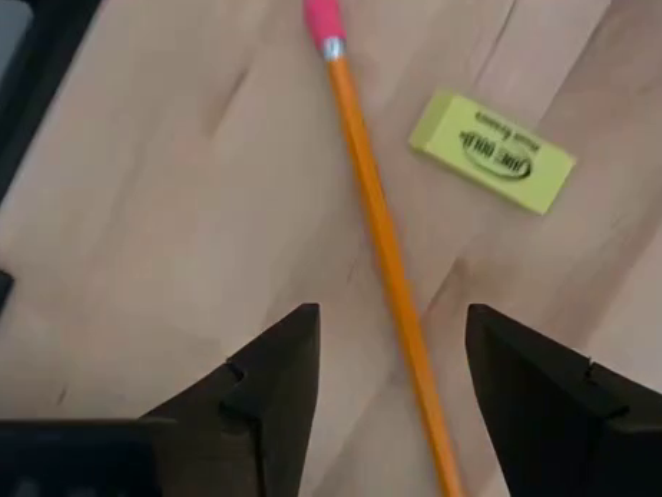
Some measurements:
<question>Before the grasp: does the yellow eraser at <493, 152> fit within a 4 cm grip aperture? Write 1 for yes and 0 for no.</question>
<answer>1</answer>
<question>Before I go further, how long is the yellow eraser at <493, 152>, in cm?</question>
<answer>I make the yellow eraser at <493, 152> about 4.9 cm.</answer>
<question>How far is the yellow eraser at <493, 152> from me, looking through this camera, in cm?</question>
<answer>It's roughly 14.7 cm from the lens.</answer>
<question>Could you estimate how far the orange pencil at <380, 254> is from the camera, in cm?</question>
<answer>15.2 cm or so.</answer>
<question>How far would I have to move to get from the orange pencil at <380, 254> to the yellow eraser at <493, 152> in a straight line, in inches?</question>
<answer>approx 1.9 in</answer>
